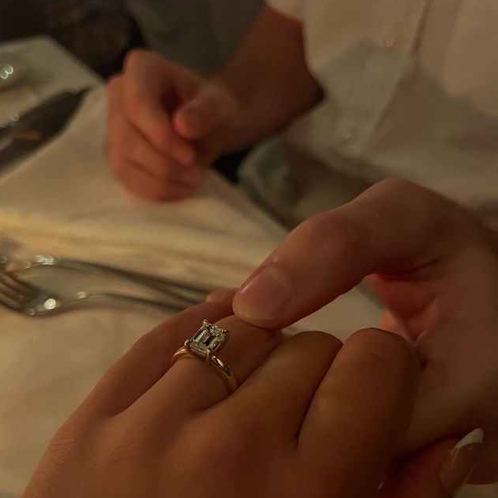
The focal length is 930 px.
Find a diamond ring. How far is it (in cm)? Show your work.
Position in the image: (209, 351)
Edge pixels: (195, 333), (236, 388)
Span in pixels = sqrt((236 - 195)^2 + (388 - 333)^2) = 69 px
True span: about 1.8 cm
Depth = focal length * true span / span in pixels = 930 * 1.8 / 69 = 24.3 cm
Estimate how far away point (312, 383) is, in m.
0.241
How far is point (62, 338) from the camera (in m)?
0.299
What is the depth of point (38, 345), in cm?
29.8
